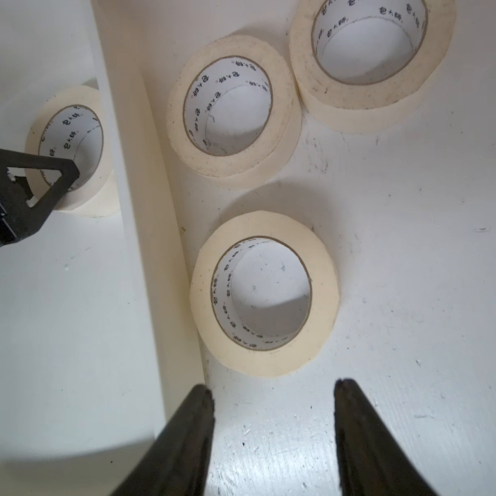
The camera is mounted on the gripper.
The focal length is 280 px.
Query: If pixel rows were numbered from the bottom of the photo upward, which of the roll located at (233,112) or the art tape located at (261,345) would sit on a lower-numbered row?
Result: the art tape
Query: If the image is read out row by row starting from the top, is the roll reached after the art tape?
Result: no
